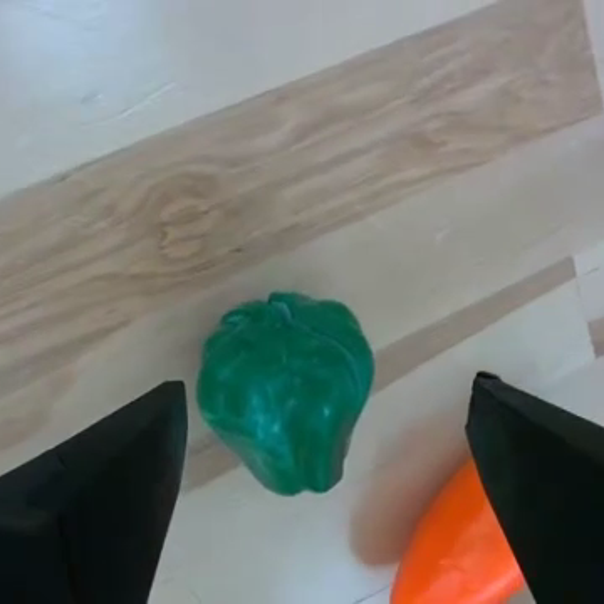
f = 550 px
Question: How far left or right of the fingertips is the green toy pepper?
Answer: Left by 7 mm.

Question: The green toy pepper: still ahead of the fingertips after they advance 50 mm in the direction they face? Write 1 for yes and 0 for no.
Answer: 0

